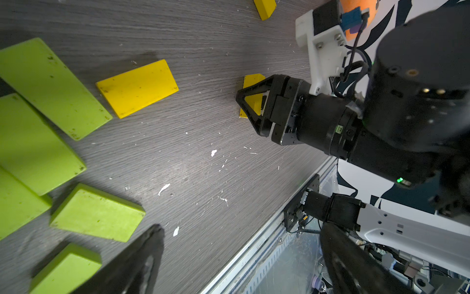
Judging from the image, the yellow block at (142, 86) is about 5.9 cm long.
The yellow block at (142, 86) sits 15.0 cm from the camera.
